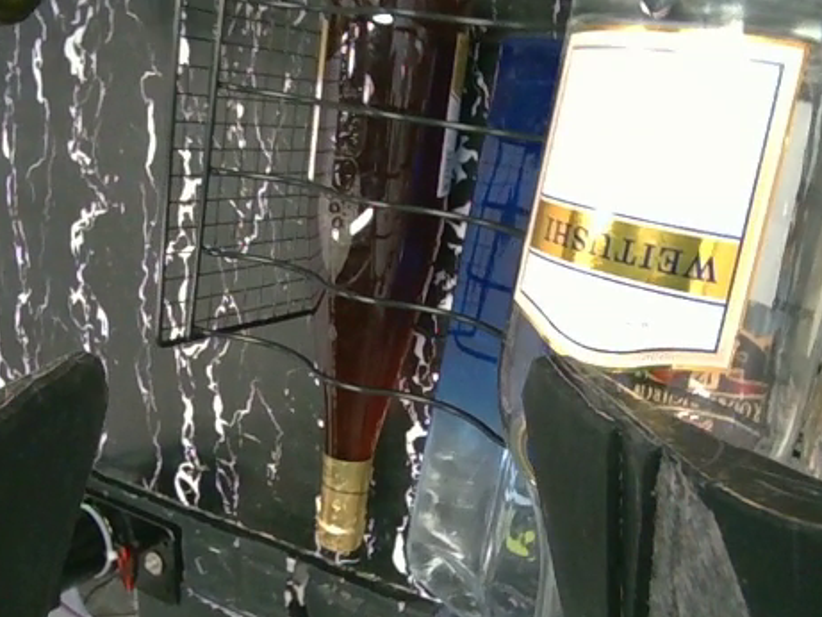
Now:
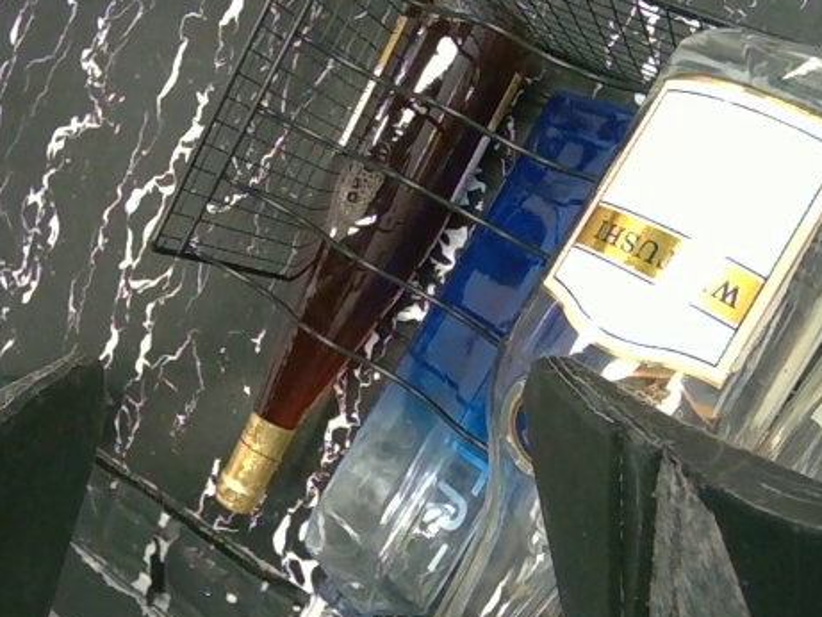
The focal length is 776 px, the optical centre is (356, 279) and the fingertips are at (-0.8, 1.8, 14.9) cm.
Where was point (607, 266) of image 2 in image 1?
[571, 273]
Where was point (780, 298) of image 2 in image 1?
[767, 247]
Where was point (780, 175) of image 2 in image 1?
[722, 111]
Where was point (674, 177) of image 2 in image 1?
[610, 155]
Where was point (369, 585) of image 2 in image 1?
[482, 600]
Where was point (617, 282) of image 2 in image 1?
[588, 289]
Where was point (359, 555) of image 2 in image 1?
[461, 575]
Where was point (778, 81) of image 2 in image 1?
[684, 7]
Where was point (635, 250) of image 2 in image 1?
[596, 249]
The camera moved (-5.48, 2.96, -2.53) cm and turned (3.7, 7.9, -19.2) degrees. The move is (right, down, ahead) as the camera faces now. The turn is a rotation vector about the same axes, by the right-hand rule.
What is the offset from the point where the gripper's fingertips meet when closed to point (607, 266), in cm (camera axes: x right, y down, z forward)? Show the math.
In image 1: (571, 273)
Lens distortion: small
With the camera's turn undone = (571, 273) rotated by (-3.7, -7.9, 19.2) degrees = (444, 374)
Shift in x = 444 − 607 = -163 px
Pixels from centre = 444 − 356 = 88 px
Depth = (focal length × move right − pixels from centre × move ahead) / shift = (776 × (-5.48) − 88 × (-2.53)) / (-163) = (-4252.48 − (-222.64)) / (-163) = -4029.84 / (-163) = 24.7 cm
Right of the camera = (x − centre x) × depth / focal length = (607 − 356) × 24.7 / 776 = 8.0 cm
Down from the camera = (y − centre y) × depth / focal length = (266 − 279) × 24.7 / 776 = -0.4 cm
Offset = (right, down, depth) − fingertips = (8.0, -0.4, 24.7) − (-0.8, 1.8, 14.9) = (8.8, -2.2, 9.8) cm
Between the fingers? no
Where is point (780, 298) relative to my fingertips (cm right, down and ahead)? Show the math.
In image 1: (767, 247)
Lens distortion: small
With the camera's turn undone = (767, 247) rotated by (-3.7, -7.9, 19.2) degrees = (622, 409)
Shift in x = 622 − 780 = -158 px
Pixels from centre = 622 − 356 = 266 px
Depth = (focal length × move right − pixels from centre × move ahead) / shift = (776 × (-5.48) − 266 × (-2.53)) / (-158) = (-4252.48 − (-672.98)) / (-158) = -3579.5 / (-158) = 22.7 cm
Right of the camera = (x − centre x) × depth / focal length = (780 − 356) × 22.7 / 776 = 12.4 cm
Down from the camera = (y − centre y) × depth / focal length = (298 − 279) × 22.7 / 776 = 0.6 cm
Offset = (right, down, depth) − fingertips = (12.4, 0.6, 22.7) − (-0.8, 1.8, 14.9) = (13.2, -1.2, 7.8) cm
Between the fingers? no
